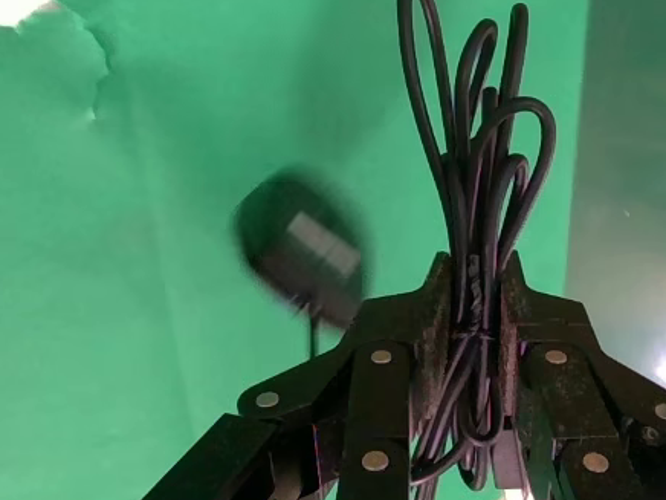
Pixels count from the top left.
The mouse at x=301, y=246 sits 363 millimeters from the camera.
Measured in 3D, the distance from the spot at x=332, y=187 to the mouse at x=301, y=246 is 36 millimeters.
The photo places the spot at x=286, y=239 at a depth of 359 millimeters.
